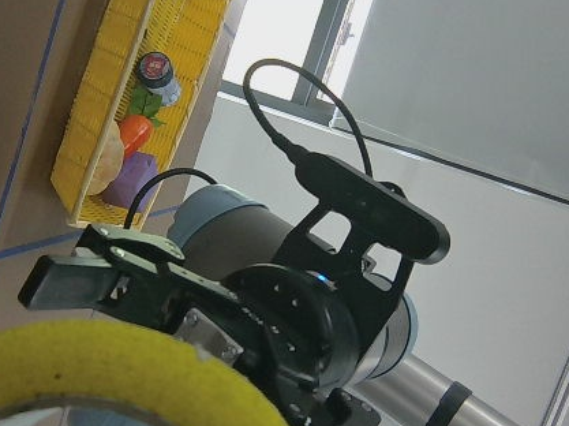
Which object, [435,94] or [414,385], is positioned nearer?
[414,385]

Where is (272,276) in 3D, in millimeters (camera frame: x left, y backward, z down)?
(6, -319, 32)

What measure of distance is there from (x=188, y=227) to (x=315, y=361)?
20.2cm

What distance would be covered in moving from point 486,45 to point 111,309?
2.594 m

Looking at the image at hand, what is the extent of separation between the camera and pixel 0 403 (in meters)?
0.117

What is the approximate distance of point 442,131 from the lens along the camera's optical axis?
8.650ft

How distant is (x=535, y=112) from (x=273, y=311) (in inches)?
100.40

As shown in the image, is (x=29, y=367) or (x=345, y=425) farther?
(x=345, y=425)

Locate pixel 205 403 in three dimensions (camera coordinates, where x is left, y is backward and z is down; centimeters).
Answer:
(1.5, -11.9, 3.6)

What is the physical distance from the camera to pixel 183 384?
11.9cm

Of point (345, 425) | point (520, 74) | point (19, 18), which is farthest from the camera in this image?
point (520, 74)

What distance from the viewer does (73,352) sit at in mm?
119

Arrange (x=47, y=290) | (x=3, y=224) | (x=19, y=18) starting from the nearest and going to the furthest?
(x=47, y=290), (x=19, y=18), (x=3, y=224)

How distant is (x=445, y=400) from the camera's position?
0.669 meters

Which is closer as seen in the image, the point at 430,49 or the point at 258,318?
the point at 258,318

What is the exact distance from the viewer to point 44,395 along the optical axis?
4.67 inches

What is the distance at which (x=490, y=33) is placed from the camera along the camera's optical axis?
2597mm

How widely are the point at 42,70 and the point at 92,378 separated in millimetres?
572

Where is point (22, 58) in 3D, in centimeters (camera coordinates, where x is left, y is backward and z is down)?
(24.6, -58.0, -14.6)

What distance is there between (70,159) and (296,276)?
0.460 meters

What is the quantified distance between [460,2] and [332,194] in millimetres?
2515

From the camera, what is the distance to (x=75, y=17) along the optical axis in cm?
65.2

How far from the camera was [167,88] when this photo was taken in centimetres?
87.4
